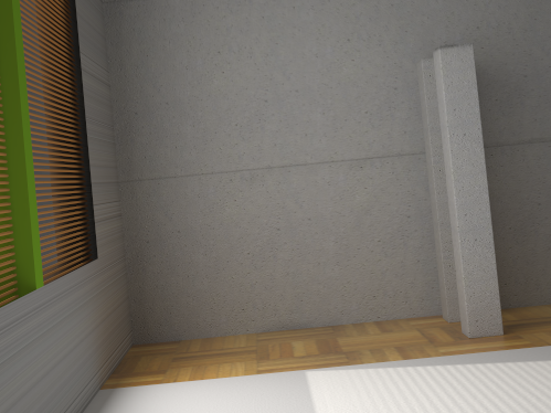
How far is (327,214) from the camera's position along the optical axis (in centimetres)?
658

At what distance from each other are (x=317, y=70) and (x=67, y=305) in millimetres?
2733

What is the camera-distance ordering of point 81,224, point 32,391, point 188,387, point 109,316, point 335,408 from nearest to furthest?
point 32,391, point 335,408, point 188,387, point 109,316, point 81,224

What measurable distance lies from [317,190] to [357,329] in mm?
955

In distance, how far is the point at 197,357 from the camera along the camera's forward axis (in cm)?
590

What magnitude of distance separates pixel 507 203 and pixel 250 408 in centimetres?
286

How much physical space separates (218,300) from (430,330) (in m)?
1.44

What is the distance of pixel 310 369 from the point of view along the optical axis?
522 cm

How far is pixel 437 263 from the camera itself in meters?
6.42

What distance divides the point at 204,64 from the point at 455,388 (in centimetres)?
300

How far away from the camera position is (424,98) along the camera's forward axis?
6256 millimetres

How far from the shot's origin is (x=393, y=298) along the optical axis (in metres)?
6.61

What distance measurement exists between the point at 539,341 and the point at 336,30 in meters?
2.47

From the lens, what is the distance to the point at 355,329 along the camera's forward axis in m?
6.36

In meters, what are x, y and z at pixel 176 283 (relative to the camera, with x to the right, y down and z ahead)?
(-0.67, 0.51, 6.58)

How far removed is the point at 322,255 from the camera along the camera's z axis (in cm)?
659

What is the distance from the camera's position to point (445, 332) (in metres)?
5.93

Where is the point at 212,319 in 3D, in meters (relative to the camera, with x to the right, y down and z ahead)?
(-0.42, 0.75, 6.59)

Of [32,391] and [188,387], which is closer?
[32,391]

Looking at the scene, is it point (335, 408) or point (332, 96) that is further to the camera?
point (332, 96)

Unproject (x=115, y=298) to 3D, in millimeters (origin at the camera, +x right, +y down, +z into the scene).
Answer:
(-976, 558, 5989)

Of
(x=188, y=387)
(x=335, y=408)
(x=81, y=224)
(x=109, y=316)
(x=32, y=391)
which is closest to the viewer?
(x=32, y=391)

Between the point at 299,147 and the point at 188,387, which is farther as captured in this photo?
the point at 299,147
